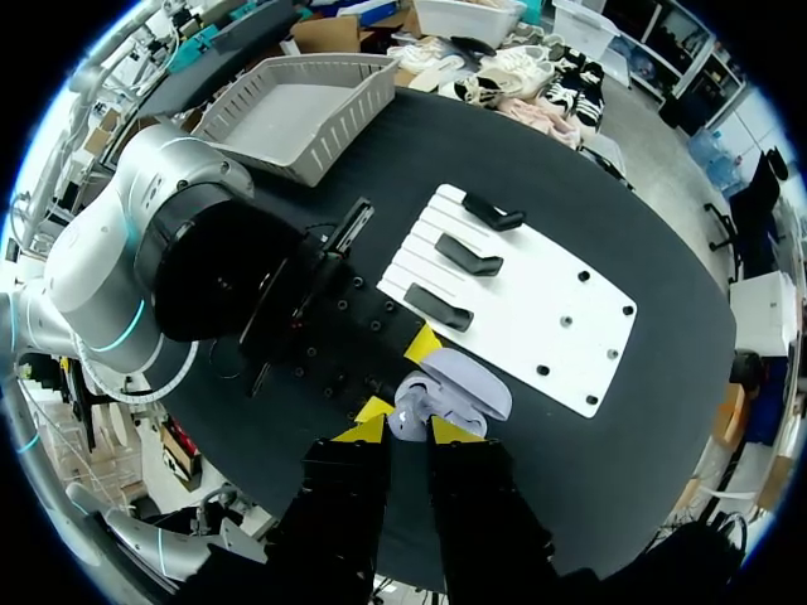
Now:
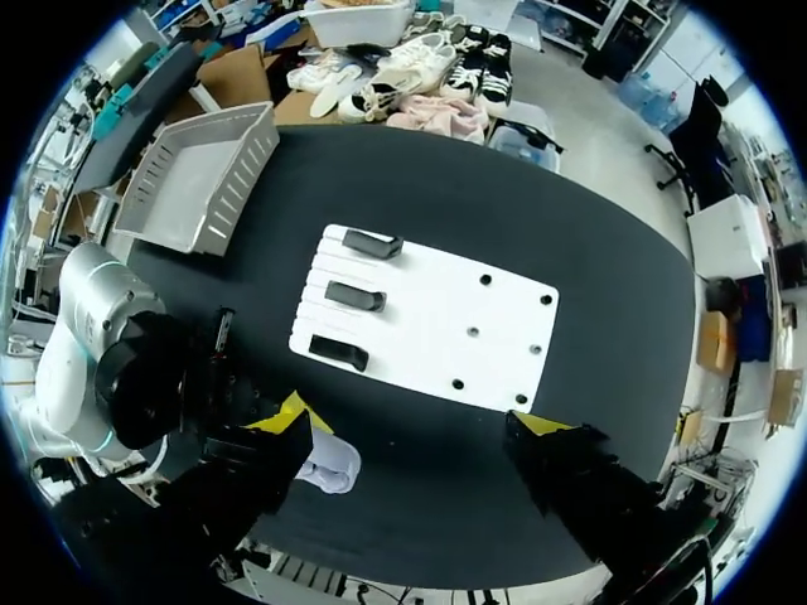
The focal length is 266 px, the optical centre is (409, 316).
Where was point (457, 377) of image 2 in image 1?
[543, 363]
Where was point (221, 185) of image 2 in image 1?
[336, 115]
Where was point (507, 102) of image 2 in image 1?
[596, 128]
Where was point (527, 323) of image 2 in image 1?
[609, 328]
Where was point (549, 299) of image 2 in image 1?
[630, 310]
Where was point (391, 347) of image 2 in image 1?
[490, 316]
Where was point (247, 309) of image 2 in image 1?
hidden
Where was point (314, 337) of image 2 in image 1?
[413, 285]
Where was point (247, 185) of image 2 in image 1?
[356, 128]
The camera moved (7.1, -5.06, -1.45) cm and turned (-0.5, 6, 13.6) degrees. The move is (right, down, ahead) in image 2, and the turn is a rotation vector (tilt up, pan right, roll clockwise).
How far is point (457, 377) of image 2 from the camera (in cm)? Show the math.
In image 1: (543, 363)
Lens distortion: too large to triangulate
Estimated depth ≈ 28.8 cm
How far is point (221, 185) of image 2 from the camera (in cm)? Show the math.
In image 1: (336, 115)
Lens distortion: too large to triangulate
Estimated depth ≈ 24.6 cm
